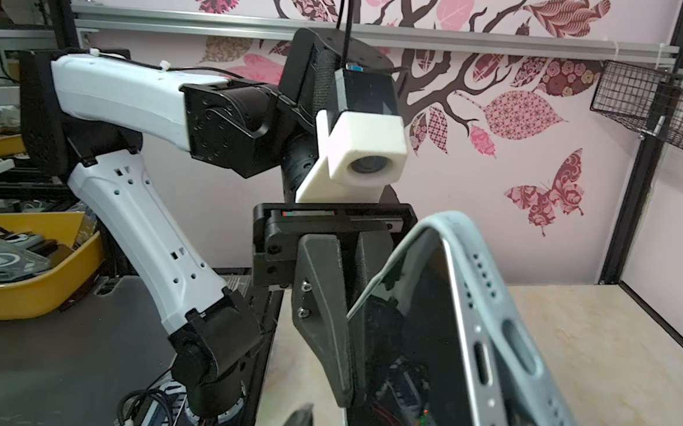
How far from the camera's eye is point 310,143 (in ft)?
1.024

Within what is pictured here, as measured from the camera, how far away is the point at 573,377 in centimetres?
56.3

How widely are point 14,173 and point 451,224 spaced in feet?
4.654

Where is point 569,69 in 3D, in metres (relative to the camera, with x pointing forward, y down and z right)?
(0.670, -0.254, 0.428)

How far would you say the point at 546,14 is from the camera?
636mm

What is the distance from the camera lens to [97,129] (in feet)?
1.516

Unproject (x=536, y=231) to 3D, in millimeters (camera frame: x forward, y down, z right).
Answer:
(803, 37, 427)

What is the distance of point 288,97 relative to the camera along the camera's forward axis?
300mm

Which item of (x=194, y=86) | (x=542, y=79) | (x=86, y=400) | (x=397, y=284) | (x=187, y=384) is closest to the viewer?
(x=397, y=284)

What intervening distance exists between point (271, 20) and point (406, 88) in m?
0.244

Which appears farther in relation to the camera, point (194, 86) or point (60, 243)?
point (60, 243)

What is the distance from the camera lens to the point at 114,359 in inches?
24.63

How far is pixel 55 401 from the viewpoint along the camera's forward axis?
1.859 ft

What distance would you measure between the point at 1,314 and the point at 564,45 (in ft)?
3.244

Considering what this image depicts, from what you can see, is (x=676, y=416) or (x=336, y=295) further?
(x=676, y=416)

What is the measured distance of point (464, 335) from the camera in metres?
0.086

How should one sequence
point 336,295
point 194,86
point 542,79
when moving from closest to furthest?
1. point 336,295
2. point 194,86
3. point 542,79

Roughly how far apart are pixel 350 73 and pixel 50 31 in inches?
29.74

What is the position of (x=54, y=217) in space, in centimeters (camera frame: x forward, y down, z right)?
(87.7, 0.6, -55.2)

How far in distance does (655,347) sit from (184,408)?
74.3 centimetres

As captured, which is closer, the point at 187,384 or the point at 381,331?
the point at 381,331

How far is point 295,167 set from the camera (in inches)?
11.88

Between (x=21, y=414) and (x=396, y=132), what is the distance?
60.8 centimetres
